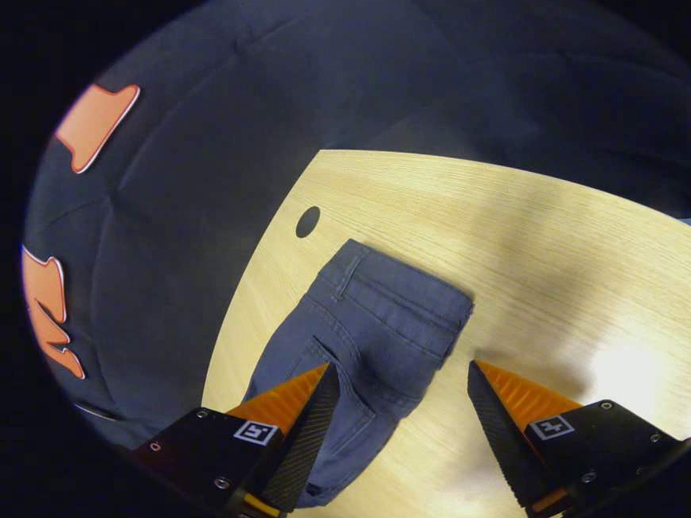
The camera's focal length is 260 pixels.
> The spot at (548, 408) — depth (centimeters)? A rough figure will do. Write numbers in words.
six centimetres
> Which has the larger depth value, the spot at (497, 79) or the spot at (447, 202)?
the spot at (497, 79)
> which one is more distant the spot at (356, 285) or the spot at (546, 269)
the spot at (356, 285)
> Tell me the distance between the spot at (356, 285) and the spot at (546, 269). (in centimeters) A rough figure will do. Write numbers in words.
seventeen centimetres
